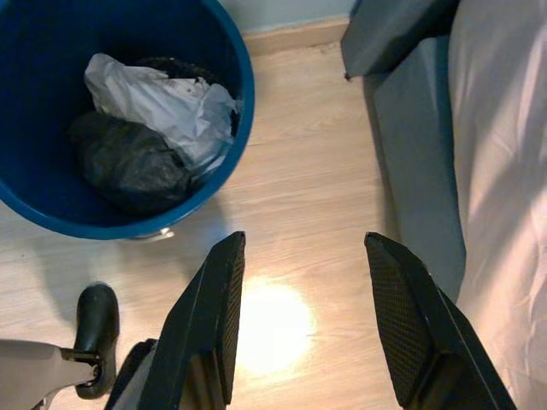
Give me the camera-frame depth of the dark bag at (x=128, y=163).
About 47.2 cm.

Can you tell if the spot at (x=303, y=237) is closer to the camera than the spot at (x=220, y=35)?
No.

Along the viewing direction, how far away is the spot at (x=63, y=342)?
About 57.6 cm.

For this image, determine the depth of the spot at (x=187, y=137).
About 48.9 cm.

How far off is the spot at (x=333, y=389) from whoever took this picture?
About 62.3 cm.

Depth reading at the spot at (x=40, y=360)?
About 41.0 cm.

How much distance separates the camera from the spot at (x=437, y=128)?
About 43.1 cm.

